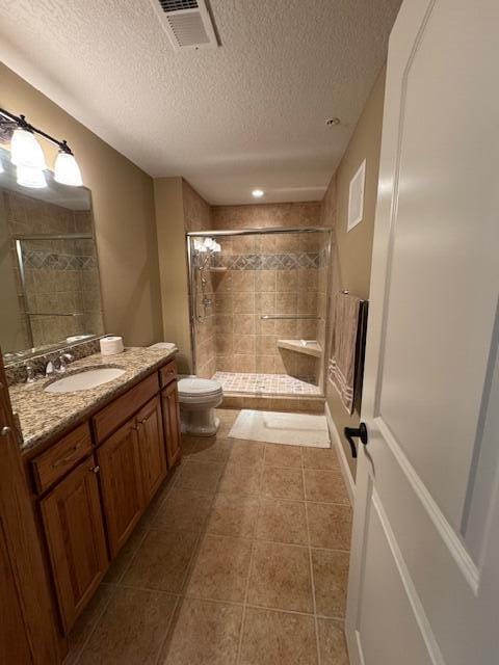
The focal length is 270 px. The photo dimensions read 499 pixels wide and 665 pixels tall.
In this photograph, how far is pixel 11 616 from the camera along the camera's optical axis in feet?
2.42

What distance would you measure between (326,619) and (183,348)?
7.31 feet

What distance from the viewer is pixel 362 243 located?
1646 millimetres

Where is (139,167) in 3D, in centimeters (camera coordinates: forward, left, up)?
(235, 96, 144)

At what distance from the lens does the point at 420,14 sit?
56cm

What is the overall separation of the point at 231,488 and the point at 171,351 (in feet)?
3.45

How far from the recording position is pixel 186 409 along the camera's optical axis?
2377 mm

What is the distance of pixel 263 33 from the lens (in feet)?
3.70

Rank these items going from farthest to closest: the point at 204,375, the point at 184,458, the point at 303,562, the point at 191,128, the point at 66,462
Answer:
the point at 204,375
the point at 184,458
the point at 191,128
the point at 303,562
the point at 66,462

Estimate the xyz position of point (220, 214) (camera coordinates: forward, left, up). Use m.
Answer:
(3.57, 0.38, 1.57)

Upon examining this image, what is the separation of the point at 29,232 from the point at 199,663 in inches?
82.5

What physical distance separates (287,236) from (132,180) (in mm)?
1894

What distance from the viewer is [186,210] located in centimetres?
268

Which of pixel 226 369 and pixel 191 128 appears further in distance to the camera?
pixel 226 369

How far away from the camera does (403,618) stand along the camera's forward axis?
0.58m

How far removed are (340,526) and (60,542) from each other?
143cm

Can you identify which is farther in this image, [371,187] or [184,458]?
[184,458]

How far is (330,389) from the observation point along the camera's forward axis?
8.66 ft

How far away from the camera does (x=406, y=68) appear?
0.62 m

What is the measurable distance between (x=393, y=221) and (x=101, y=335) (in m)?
1.92

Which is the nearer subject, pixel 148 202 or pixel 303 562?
pixel 303 562

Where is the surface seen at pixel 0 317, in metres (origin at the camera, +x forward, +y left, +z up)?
(1.29, 1.20, 0.07)

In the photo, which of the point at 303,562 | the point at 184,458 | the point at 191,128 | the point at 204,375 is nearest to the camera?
the point at 303,562
